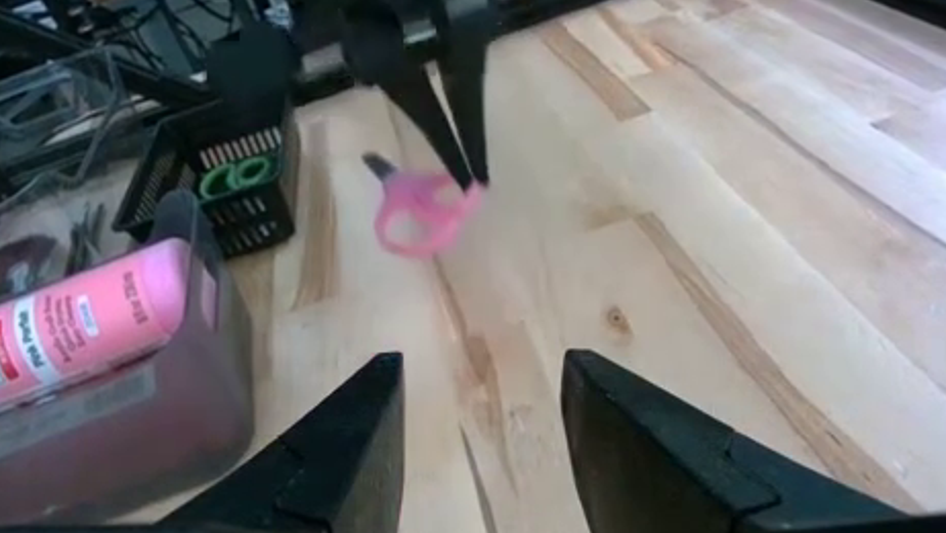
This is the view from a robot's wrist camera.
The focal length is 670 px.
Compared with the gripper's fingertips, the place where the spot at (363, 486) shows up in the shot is lower.
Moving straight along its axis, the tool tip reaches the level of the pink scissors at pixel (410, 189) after 34.4 cm.
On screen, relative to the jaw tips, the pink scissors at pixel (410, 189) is higher.
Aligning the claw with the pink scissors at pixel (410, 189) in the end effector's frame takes 2.7 cm left and 4.7 cm down.
